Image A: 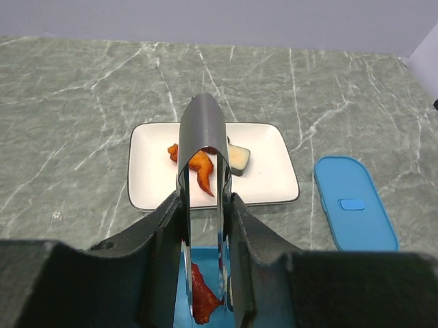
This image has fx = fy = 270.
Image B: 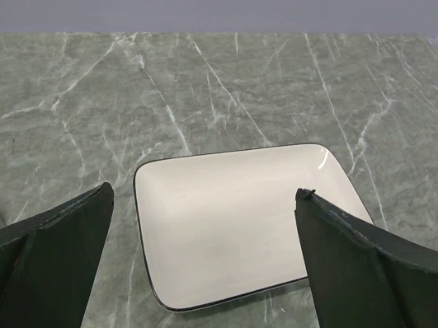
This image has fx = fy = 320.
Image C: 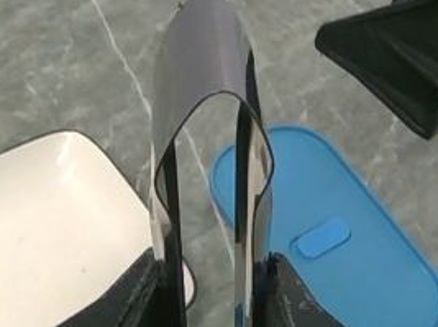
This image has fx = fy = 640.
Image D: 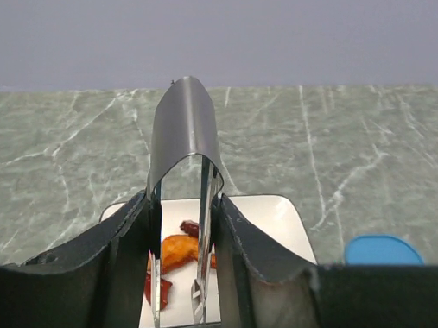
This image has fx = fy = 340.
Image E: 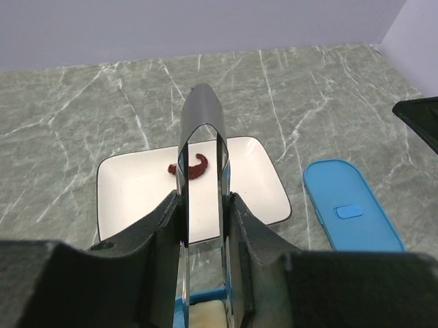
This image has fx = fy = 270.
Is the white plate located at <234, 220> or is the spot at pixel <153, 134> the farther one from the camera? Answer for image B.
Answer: The spot at pixel <153, 134>
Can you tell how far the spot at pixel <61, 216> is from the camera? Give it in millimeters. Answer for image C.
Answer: 411 mm
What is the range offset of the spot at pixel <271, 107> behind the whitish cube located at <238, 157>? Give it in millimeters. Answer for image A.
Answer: 123 mm
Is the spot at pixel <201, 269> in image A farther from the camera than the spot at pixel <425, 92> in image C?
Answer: Yes
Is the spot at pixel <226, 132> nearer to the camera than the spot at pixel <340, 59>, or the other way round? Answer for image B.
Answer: The spot at pixel <226, 132>
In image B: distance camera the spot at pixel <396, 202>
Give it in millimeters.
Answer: 428 mm
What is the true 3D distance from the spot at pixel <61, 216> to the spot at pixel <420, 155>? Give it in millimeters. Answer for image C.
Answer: 277 mm
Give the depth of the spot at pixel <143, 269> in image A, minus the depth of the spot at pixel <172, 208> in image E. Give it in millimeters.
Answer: -49 mm
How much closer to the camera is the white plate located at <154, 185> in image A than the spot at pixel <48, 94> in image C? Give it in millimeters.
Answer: 97 mm
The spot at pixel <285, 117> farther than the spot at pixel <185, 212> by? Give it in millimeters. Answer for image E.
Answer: 383 mm
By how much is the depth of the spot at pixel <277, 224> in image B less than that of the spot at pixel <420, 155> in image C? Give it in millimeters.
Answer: 145 mm
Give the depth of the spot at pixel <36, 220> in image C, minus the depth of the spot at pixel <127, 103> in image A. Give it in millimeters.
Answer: -79 mm
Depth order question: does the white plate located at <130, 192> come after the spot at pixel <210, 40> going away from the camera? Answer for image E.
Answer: No
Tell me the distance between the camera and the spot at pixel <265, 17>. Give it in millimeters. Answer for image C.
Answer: 566 mm
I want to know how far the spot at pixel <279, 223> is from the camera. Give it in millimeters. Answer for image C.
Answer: 440 mm
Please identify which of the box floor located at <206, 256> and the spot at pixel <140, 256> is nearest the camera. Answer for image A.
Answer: The spot at pixel <140, 256>
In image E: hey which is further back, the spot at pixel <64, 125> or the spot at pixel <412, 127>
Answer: The spot at pixel <64, 125>
